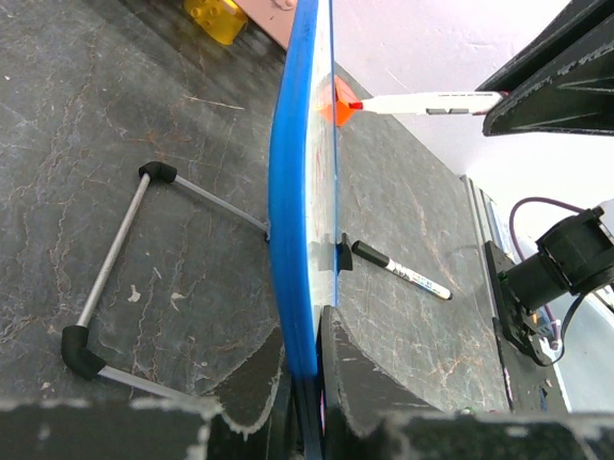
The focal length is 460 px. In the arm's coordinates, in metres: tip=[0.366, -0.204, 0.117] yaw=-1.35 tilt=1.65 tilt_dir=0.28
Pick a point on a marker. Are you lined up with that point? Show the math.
Marker: pixel (363, 250)
Going straight down, the gripper lands at: (168, 437)
Offset right in the image ≈ 0.142 m
Offset up in the image ≈ 0.214 m
Image right, in the arm's axes = (cos(yaw), sin(yaw)) = (cos(-1.35), sin(-1.35)) = (0.219, -0.976)
Image up, in the arm's axes = (-sin(yaw), cos(yaw)) = (0.976, 0.219)
Move = offset right × image right + offset up × image up = 0.142 × (0.219, -0.976) + 0.214 × (0.976, 0.219) = (0.240, -0.092) m
Target = tip + move = (0.366, -0.204) + (0.240, -0.092) = (0.606, -0.296) m
Distance to move = √(0.240² + (-0.092)²) = 0.257 m
Lined up (within 0.02 m)? 0.257 ≥ 0.02, so no
